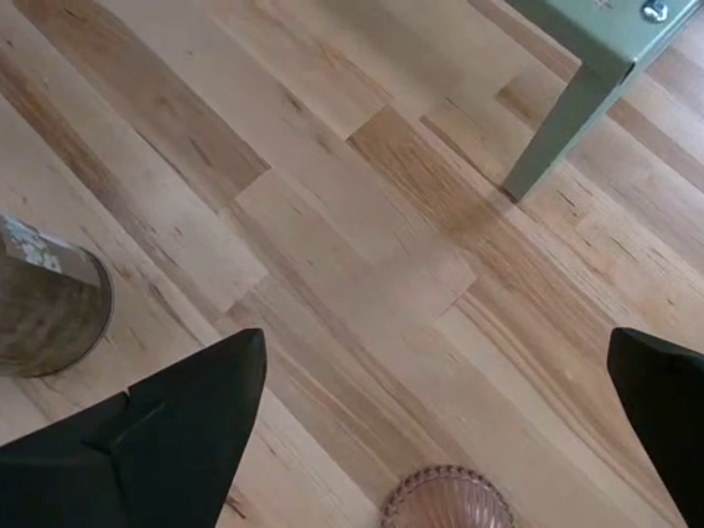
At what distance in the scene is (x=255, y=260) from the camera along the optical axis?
0.937 feet

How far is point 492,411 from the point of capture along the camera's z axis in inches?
10.00

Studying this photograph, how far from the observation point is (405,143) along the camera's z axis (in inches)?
11.75

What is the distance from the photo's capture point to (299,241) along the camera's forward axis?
0.287 m

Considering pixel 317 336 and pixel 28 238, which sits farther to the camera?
pixel 317 336

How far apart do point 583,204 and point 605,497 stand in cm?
16.7

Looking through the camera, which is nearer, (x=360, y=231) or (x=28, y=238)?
(x=28, y=238)

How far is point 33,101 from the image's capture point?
0.325 meters

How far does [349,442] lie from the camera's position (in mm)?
256

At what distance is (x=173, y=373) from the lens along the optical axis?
0.084m

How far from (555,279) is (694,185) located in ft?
0.368

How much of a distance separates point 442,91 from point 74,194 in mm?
237

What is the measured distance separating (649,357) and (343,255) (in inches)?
8.15

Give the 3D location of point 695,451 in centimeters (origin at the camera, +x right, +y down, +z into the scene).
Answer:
(5.9, 3.2, 7.5)

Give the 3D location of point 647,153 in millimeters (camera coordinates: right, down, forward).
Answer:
(188, -71, 284)

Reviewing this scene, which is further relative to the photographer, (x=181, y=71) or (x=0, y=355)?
(x=181, y=71)

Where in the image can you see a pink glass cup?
(440, 503)

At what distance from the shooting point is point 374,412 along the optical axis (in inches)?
10.20
